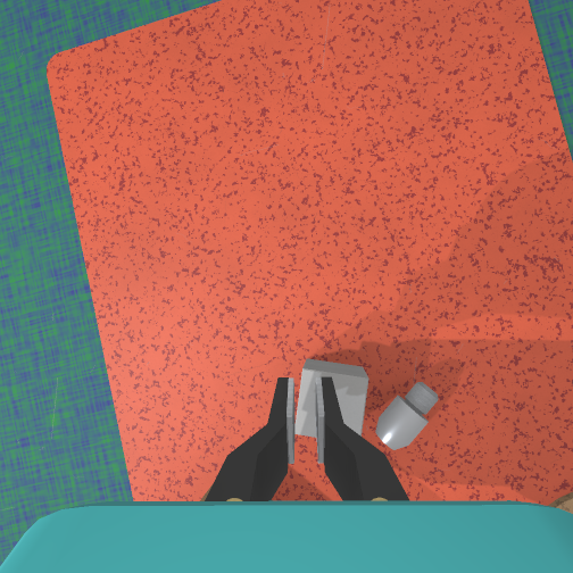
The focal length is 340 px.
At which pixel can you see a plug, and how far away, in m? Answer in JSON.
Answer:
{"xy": [406, 416], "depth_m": 0.169}

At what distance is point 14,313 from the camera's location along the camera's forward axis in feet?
0.732

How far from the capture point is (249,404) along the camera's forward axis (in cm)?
19.9

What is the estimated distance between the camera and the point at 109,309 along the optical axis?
0.699 ft

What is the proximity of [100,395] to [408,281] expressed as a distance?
0.198m

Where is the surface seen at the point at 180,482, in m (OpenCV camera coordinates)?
(-0.063, 0.117, 0.202)

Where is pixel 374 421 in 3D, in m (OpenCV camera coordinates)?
(0.050, 0.076, 0.189)

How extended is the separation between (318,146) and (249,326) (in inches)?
4.46

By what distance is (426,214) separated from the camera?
0.192 m

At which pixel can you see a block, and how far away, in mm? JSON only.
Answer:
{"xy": [347, 392], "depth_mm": 161}

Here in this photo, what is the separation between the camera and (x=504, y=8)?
193mm

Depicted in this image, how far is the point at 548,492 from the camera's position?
0.176 meters

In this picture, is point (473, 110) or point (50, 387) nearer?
point (473, 110)

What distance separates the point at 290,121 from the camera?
8.07 inches

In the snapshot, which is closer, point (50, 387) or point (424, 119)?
point (424, 119)

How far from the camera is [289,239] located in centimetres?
20.1

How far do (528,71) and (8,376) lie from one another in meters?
0.359

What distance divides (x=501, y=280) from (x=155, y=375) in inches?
8.15
